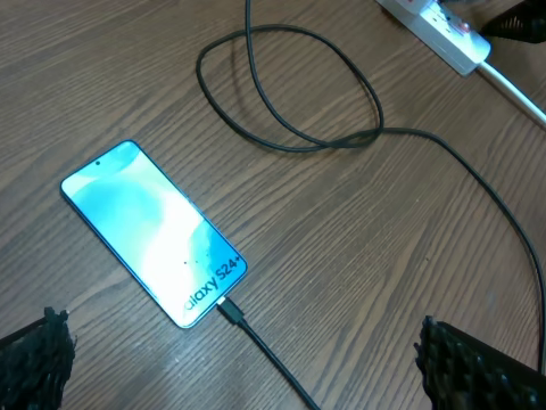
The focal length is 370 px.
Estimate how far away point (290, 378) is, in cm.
28.9
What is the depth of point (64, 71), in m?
0.349
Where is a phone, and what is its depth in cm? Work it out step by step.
Location: (155, 232)
Edge pixels: (90, 161), (218, 300)
Span in pixels = √((218 − 90)² + (300 − 161)²) = 189 px
Real span ≈ 15.7 cm
Depth = focal length × real span ÷ span in pixels = 370 × 15.7 ÷ 189 = 30.7 cm
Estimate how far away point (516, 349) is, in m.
0.354
